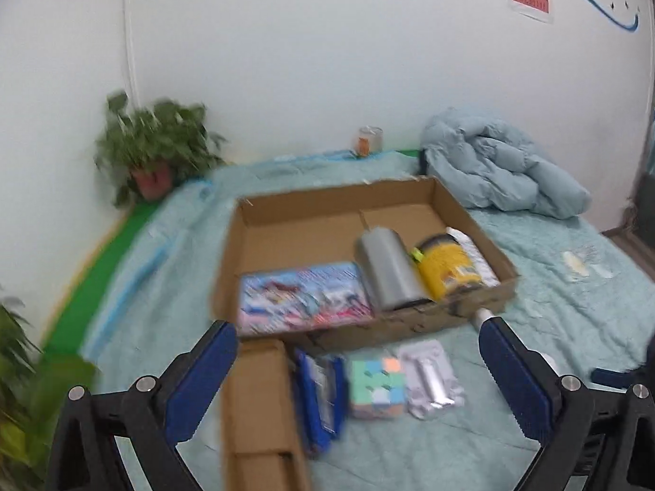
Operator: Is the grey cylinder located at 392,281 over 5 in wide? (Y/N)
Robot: N
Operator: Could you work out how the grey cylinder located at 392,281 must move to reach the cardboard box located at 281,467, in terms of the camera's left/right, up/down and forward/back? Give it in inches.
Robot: Left: 5.0 in, down: 7.0 in, back: 6.5 in
